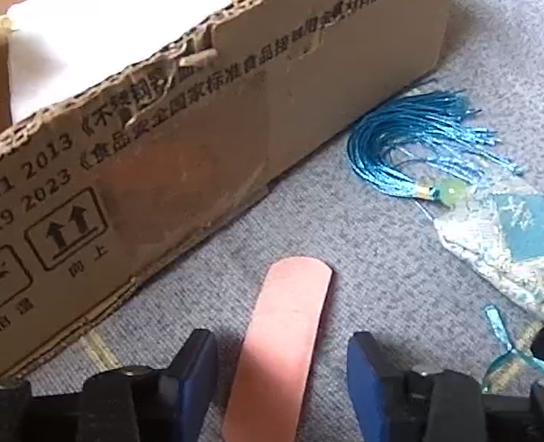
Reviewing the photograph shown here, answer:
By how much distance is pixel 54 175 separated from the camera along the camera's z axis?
4.89 inches

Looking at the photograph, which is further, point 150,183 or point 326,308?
point 326,308

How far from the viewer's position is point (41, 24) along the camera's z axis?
0.223 meters

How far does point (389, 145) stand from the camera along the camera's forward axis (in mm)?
215

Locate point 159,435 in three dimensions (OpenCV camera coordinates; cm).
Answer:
(-2.0, 3.8, 9.8)

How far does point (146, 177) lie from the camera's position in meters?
0.149

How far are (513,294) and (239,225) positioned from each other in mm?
92

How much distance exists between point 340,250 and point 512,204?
0.059m

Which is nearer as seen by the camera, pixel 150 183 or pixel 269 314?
pixel 150 183

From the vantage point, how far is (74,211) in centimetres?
13.7

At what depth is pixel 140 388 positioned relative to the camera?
0.099 metres

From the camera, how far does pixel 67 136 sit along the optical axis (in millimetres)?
120

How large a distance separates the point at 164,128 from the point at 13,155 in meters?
0.041

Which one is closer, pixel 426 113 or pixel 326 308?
pixel 326 308

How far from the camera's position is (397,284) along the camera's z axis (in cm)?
18.4

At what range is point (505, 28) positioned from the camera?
10.08 inches

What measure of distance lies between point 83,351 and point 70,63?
0.109m

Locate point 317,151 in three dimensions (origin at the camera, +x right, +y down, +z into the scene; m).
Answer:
(0.017, -0.025, 0.213)

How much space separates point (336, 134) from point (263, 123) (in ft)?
0.177

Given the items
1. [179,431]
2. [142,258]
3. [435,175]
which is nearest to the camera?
[179,431]

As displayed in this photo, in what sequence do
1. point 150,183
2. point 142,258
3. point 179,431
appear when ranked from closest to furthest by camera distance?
point 179,431
point 150,183
point 142,258

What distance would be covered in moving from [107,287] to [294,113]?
78 millimetres

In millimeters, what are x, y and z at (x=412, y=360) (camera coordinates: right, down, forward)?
(42, 42, 169)
